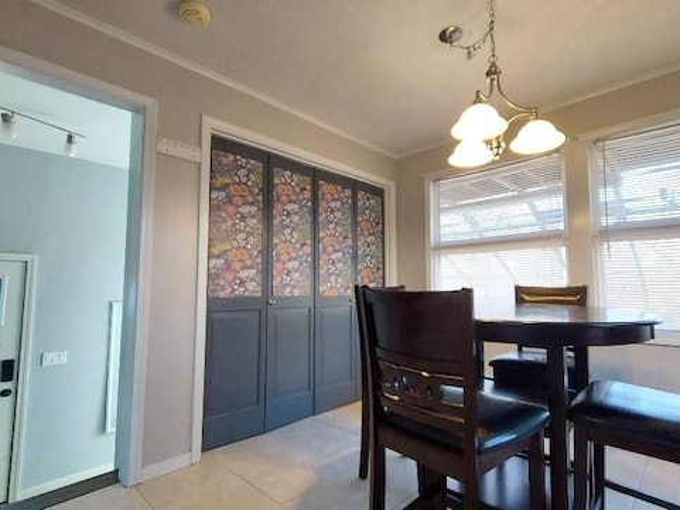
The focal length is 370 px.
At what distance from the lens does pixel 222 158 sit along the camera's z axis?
8.70 ft

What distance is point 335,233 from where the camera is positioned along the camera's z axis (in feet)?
11.1

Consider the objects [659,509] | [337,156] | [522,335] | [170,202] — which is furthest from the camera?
[337,156]

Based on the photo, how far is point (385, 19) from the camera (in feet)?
6.53

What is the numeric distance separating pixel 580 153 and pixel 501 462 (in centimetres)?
249

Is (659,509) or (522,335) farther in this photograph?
(659,509)

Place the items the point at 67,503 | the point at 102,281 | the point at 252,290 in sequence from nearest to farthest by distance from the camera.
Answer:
the point at 67,503 < the point at 252,290 < the point at 102,281

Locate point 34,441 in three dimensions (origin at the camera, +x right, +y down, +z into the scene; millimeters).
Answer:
(-2740, 1690, 3644)

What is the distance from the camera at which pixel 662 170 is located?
7.72ft

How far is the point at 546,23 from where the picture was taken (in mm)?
1947

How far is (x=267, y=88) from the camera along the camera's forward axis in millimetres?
2755

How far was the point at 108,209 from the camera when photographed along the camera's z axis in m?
4.16

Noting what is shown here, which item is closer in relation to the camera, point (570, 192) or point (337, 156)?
point (570, 192)

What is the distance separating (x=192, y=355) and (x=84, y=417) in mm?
2450

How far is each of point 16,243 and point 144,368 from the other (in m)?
2.43

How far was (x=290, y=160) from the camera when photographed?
10.0ft

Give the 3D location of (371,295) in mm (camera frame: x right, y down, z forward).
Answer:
(117, 147, 1338)

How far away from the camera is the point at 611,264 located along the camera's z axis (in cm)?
253

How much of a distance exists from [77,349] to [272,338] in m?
2.32

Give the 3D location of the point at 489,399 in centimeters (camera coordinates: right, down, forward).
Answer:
(55, 53, 132)

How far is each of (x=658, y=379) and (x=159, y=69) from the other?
3.68 meters

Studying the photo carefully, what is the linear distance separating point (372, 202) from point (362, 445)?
2356 mm

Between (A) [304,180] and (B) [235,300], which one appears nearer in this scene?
(B) [235,300]
